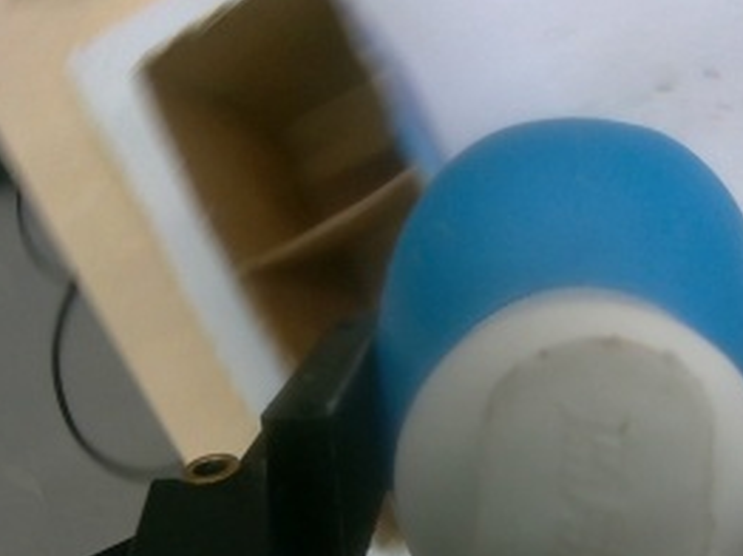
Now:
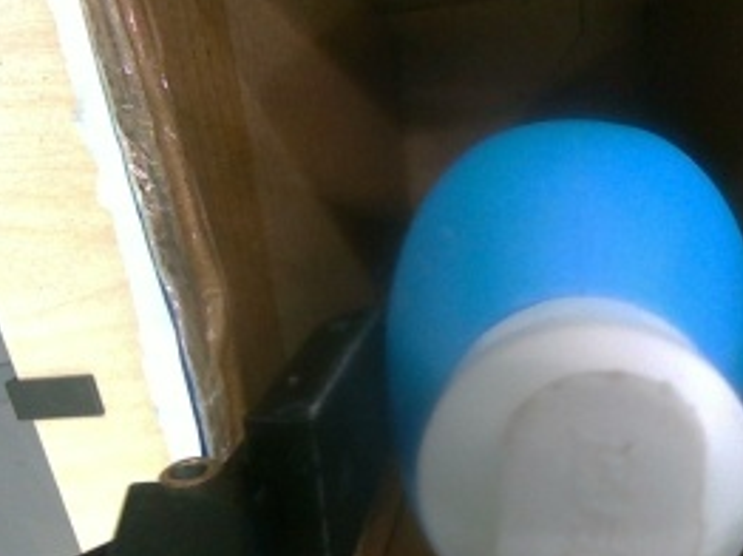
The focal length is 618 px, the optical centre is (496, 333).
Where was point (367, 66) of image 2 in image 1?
[336, 282]
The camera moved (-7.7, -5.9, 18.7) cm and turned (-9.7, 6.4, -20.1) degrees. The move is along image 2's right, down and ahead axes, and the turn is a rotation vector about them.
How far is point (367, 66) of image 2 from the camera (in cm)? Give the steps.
In image 1: (336, 282)
Lens distortion: small
With the camera's turn undone = (336, 282) rotated by (9.7, -6.4, 20.1) degrees = (302, 103)
Disparity in x = 302 − 367 = -65 px
Pixels from centre = 302 − 496 = -194 px
Depth = (focal length × move right − pixels from centre × move ahead) ÷ disparity = (618 × (-7.7) − (-194) × 18.7) ÷ (-65) = (-4758.6 − (-3627.8)) ÷ (-65) = -1130.8 ÷ (-65) = 17.4 cm
